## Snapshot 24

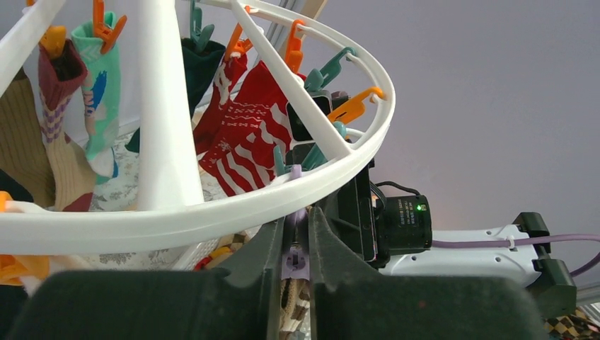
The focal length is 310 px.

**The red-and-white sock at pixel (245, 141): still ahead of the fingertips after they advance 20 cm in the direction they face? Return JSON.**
{"result": false}

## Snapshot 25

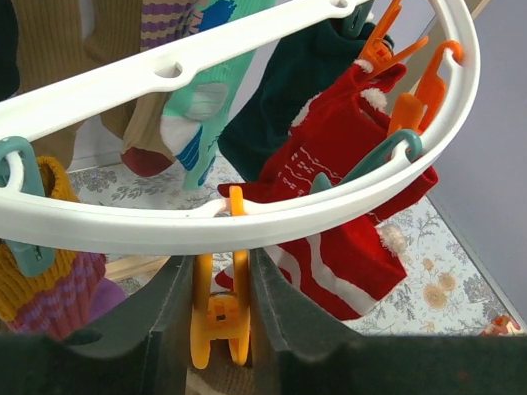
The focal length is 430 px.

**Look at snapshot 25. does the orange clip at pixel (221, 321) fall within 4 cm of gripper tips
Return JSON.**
{"result": true}

